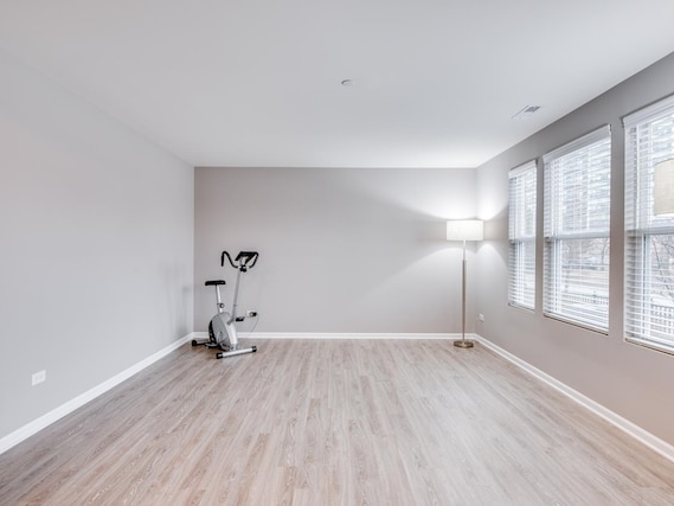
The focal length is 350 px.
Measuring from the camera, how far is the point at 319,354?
14.5ft

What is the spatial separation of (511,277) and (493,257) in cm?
50

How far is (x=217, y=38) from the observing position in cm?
210

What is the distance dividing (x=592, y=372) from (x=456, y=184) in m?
3.14

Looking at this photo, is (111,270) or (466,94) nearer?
(466,94)

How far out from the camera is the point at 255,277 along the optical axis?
5.25m

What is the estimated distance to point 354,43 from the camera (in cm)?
214

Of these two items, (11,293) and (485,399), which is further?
(485,399)

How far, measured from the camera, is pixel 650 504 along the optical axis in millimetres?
1824

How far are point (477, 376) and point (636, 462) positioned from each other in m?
1.56

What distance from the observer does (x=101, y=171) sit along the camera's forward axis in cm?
321

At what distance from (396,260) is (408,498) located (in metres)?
3.65

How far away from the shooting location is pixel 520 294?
4.14 metres

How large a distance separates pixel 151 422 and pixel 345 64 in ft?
9.72

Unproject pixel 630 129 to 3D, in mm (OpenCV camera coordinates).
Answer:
(2120, -890, 2582)

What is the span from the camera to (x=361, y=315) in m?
5.28

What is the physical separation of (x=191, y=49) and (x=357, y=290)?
3779mm

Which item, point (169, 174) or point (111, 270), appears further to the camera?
point (169, 174)

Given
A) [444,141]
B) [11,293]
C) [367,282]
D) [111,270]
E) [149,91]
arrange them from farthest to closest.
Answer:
[367,282]
[444,141]
[111,270]
[149,91]
[11,293]

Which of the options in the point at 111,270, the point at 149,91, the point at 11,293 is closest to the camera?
the point at 11,293

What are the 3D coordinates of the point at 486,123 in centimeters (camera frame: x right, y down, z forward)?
(146, -127, 349)

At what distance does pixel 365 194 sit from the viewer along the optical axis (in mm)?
5279

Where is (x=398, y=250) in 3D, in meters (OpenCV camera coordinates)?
(0.91, -0.04, 5.27)
